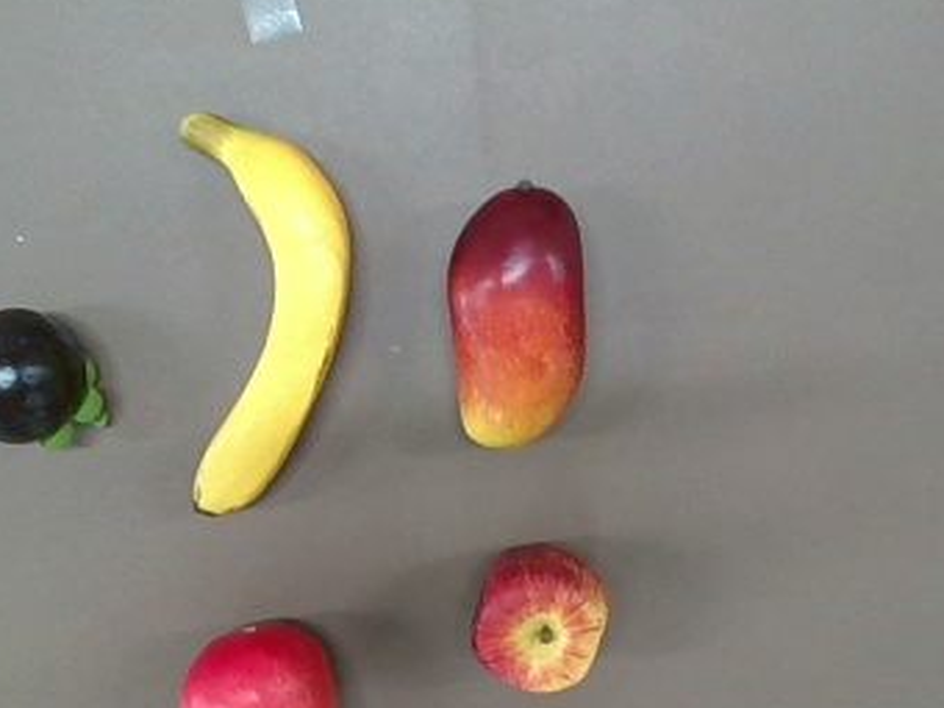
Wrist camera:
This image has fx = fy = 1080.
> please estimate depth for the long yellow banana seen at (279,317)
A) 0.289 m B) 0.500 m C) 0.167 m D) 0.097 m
B
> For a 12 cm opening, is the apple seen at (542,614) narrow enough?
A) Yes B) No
A
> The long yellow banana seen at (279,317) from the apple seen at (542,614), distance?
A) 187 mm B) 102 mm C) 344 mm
A
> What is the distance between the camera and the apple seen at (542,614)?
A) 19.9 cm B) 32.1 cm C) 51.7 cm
C
